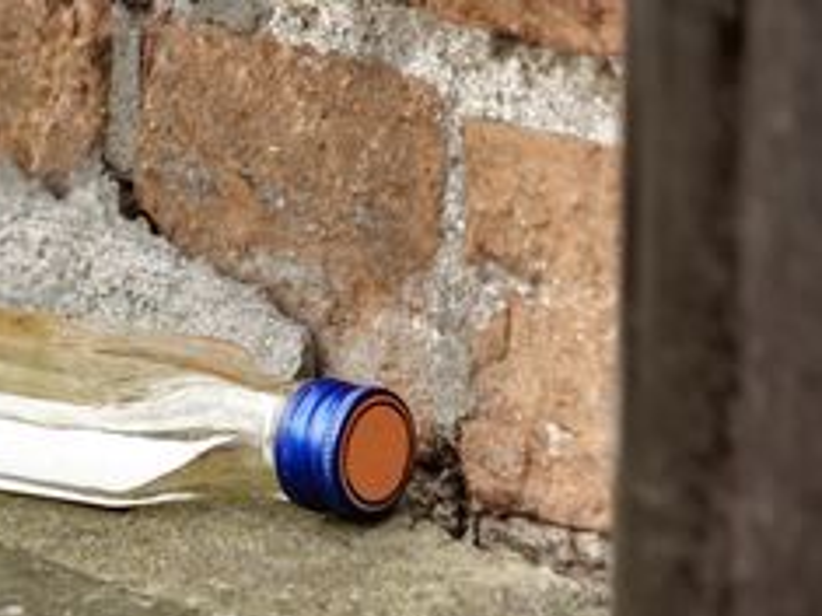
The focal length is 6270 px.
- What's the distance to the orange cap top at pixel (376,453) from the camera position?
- 136.0 cm
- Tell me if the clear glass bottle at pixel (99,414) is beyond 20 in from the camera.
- yes
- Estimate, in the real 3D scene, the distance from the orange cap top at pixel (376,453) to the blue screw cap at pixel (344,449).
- 1.2 cm
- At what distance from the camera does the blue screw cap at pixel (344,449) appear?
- 135.1 cm
